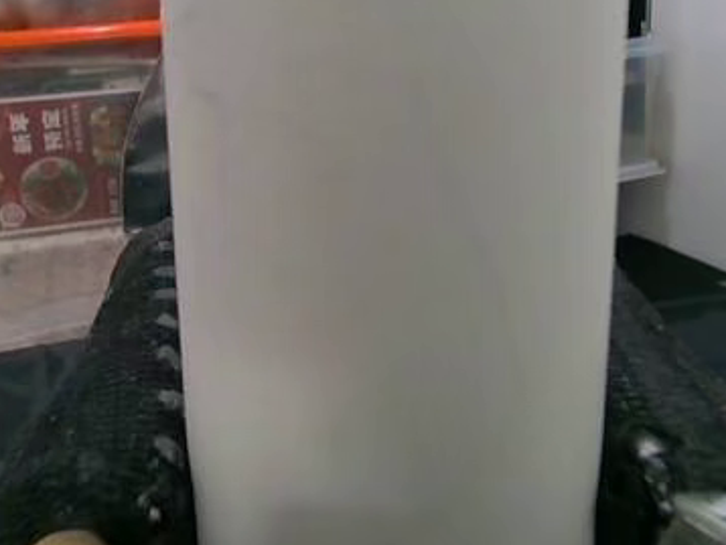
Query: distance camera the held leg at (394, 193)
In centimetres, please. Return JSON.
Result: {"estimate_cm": 5.5}
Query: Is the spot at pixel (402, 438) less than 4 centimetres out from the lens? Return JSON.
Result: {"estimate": false}
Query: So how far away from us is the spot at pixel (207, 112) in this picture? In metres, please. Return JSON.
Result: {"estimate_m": 0.056}
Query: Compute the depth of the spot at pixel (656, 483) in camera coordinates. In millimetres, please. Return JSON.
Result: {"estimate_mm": 62}
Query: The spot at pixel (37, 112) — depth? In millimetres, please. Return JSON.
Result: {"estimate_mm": 1089}
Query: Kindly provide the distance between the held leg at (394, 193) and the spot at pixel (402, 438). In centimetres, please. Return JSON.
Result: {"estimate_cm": 1.6}
